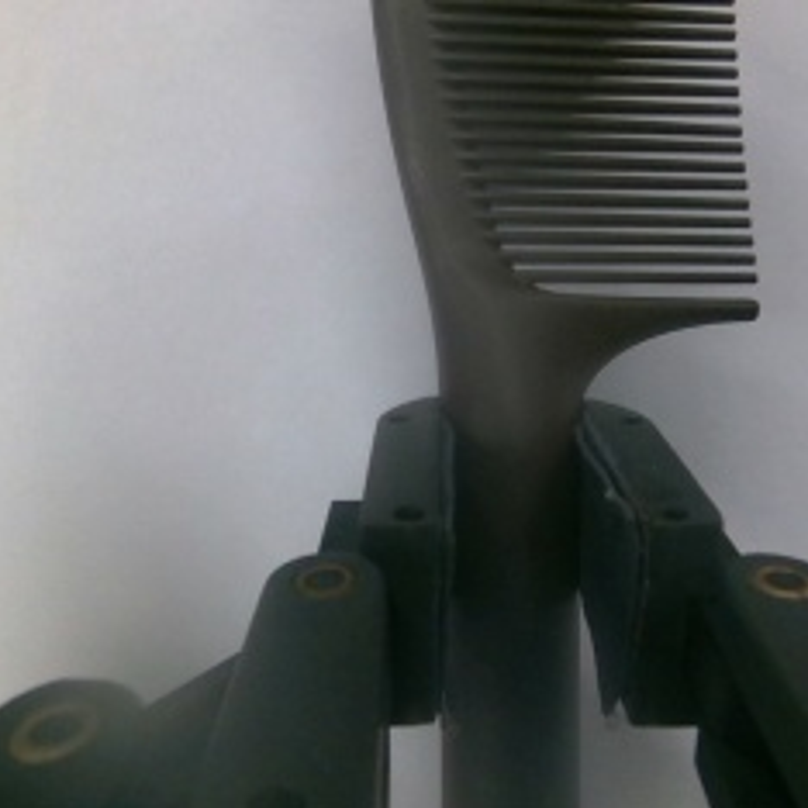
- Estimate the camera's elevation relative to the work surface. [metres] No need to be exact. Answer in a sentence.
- It's 0.14 m up.
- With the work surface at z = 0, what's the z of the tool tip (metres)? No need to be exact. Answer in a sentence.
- The tips are 0.03 m up.
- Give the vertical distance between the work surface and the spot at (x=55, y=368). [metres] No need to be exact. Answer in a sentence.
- It's 0.00 m up.
